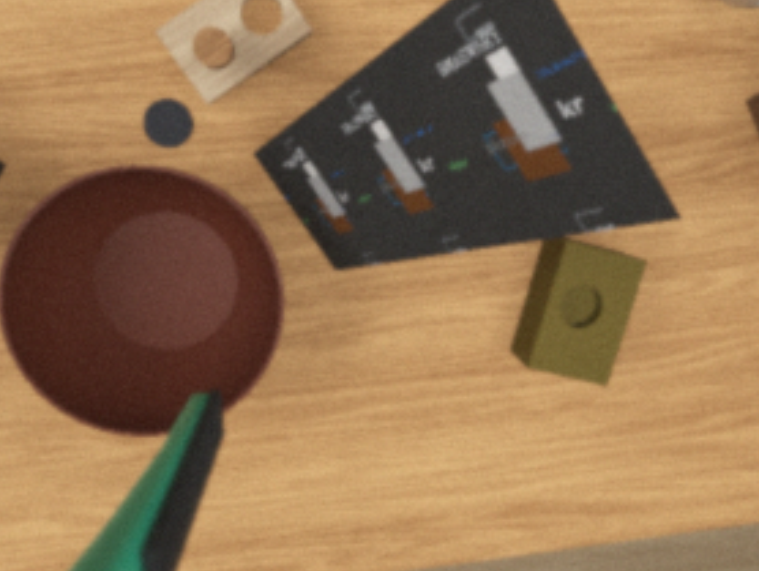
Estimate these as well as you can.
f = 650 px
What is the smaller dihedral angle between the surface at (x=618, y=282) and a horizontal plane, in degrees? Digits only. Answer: 0
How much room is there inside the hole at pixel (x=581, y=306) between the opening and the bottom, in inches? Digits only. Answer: 0.3
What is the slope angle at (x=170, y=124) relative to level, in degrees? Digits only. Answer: 0
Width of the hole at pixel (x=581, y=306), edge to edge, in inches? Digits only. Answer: 0.9
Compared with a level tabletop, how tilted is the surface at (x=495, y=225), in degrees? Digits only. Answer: 65
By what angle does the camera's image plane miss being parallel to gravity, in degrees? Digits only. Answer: 76
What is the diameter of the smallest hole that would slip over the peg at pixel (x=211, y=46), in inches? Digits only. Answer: 0.7
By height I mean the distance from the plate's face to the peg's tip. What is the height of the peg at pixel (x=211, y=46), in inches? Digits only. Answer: 0.6
